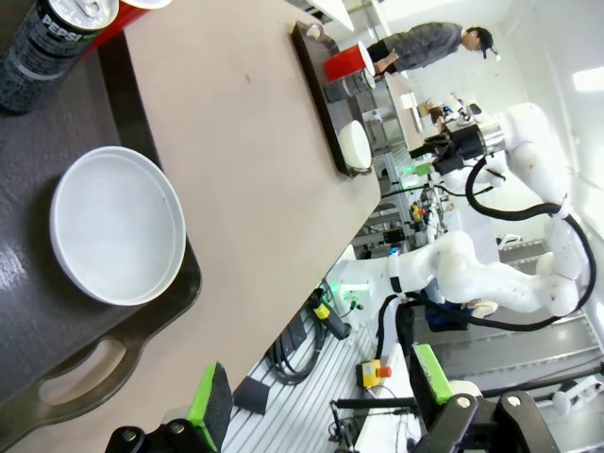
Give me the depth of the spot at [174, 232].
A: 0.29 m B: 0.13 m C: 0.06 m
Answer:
A
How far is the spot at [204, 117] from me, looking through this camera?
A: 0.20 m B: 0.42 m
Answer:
B
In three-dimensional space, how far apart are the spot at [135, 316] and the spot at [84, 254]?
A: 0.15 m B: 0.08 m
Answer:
B
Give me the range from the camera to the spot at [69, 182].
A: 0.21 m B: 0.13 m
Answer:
A
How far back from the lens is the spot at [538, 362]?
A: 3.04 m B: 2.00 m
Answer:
A
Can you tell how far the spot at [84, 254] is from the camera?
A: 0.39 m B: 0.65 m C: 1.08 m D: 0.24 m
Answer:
D
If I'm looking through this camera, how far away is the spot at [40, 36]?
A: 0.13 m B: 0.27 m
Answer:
A
